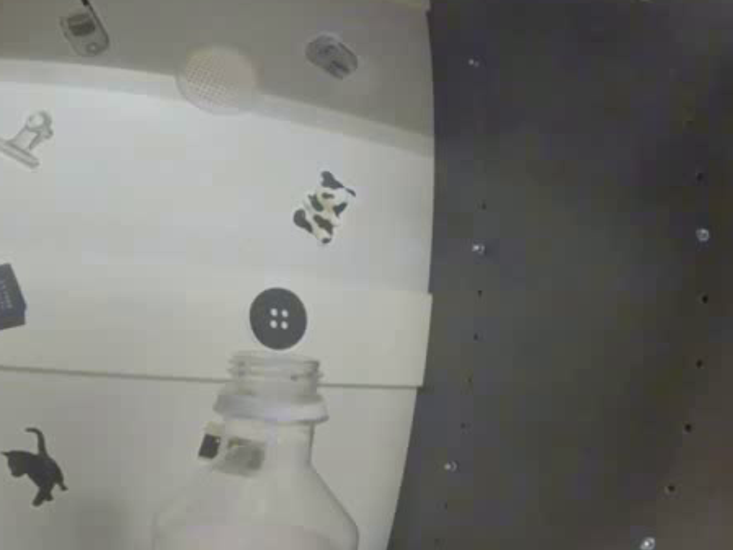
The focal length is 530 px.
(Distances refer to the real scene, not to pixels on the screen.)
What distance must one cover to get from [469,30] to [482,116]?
10.0cm

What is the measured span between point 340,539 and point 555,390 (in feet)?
0.669

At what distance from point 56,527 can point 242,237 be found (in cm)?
25.9

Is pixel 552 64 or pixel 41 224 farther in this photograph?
pixel 552 64

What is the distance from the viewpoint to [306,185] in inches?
14.55

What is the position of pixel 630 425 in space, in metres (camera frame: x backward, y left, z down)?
(-0.245, -0.147, 0.082)

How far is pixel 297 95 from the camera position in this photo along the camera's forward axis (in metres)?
0.375

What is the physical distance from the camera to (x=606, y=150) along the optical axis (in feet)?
0.933

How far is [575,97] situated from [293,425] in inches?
11.59

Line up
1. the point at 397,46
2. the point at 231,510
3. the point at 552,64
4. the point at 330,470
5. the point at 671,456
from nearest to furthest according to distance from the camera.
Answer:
1. the point at 231,510
2. the point at 671,456
3. the point at 552,64
4. the point at 330,470
5. the point at 397,46

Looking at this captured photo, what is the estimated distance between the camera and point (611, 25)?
0.273 m

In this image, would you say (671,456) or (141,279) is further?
(141,279)

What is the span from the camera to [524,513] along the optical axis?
0.947ft

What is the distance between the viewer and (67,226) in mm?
281

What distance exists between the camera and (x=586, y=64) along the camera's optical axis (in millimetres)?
296

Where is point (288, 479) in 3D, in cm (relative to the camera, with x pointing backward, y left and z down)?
(-13.4, 2.0, 6.4)

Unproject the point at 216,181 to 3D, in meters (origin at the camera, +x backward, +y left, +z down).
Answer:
(-0.335, 0.097, -0.073)

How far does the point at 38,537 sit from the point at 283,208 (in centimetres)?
31.1

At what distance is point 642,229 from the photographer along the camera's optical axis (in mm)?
260

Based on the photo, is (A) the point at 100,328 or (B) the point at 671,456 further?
(A) the point at 100,328

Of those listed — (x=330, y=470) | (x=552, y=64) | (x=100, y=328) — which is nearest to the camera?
(x=100, y=328)

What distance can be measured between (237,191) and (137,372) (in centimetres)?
15.2

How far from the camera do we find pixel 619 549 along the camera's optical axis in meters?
0.223
